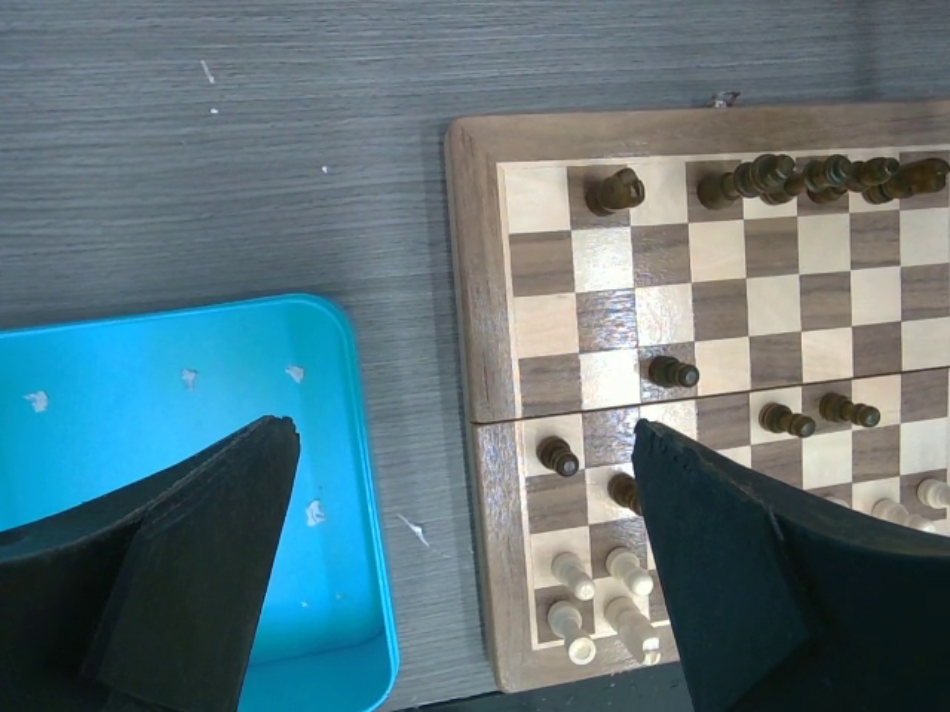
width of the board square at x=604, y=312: 2.9 centimetres
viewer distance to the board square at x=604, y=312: 28.3 centimetres
